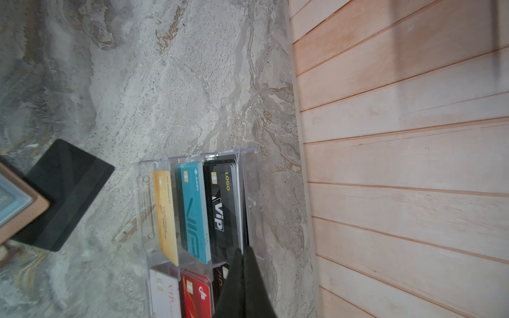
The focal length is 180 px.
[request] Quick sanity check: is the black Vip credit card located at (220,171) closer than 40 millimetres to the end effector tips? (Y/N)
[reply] N.
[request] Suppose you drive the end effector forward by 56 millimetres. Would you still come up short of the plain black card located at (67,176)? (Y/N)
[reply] Y.
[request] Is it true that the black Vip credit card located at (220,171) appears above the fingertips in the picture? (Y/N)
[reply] Y.
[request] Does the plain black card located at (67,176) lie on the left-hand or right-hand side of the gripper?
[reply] Left.
